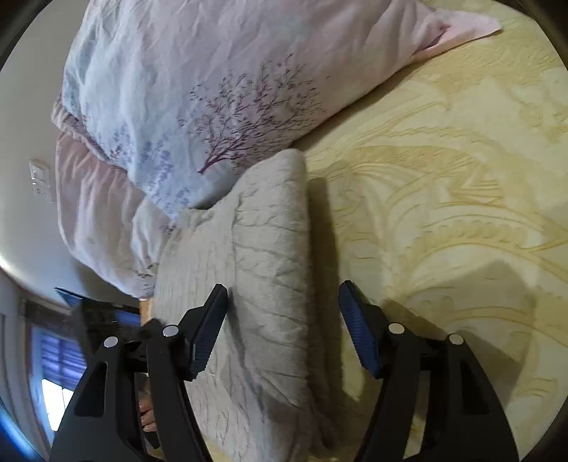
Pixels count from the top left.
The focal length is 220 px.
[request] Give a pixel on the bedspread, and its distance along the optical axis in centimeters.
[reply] (444, 185), 8.9 cm
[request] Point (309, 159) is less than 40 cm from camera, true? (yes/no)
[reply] Yes
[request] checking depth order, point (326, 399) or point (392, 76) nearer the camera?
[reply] Point (326, 399)
